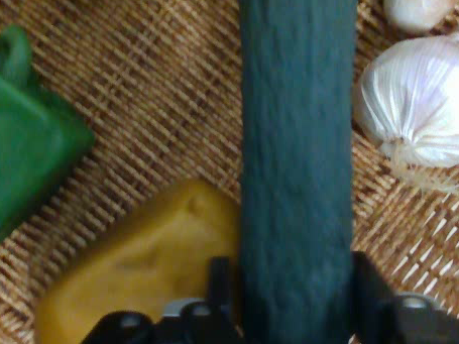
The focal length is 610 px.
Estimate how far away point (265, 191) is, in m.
0.18
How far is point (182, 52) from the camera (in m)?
0.25
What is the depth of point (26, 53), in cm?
20.9
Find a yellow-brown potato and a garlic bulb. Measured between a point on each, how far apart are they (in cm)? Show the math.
Yellow-brown potato: pixel (149, 262), depth ≈ 20.6 cm
Garlic bulb: pixel (427, 98), depth ≈ 20.6 cm
Difference in the image plane ≈ 10.8 cm
Depth difference = 20.6 − 20.6 = 0.0 cm
Straight-line distance = √(difference in the image plane² + depth difference²) = √(10.8² + 0.0²) = 10.8 cm
